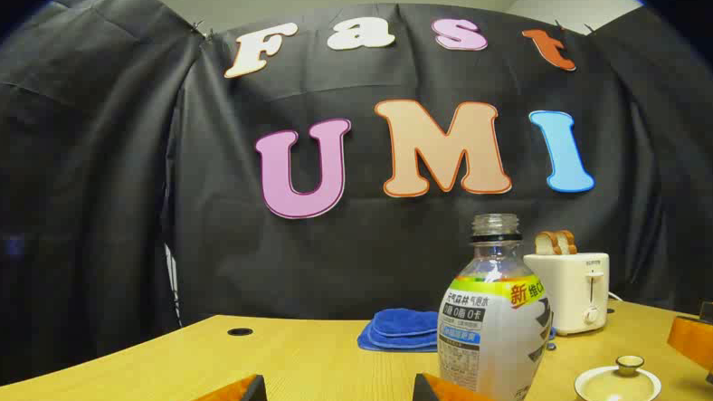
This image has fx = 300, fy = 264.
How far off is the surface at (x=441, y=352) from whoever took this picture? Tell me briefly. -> 5.2 in.
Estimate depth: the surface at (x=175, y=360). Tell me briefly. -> It's about 12.7 in away.
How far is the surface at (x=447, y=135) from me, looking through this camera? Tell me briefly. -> Approximately 31.1 in.
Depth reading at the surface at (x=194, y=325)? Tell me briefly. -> Depth: 21.4 in.
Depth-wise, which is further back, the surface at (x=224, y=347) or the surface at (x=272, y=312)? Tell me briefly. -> The more distant is the surface at (x=272, y=312).
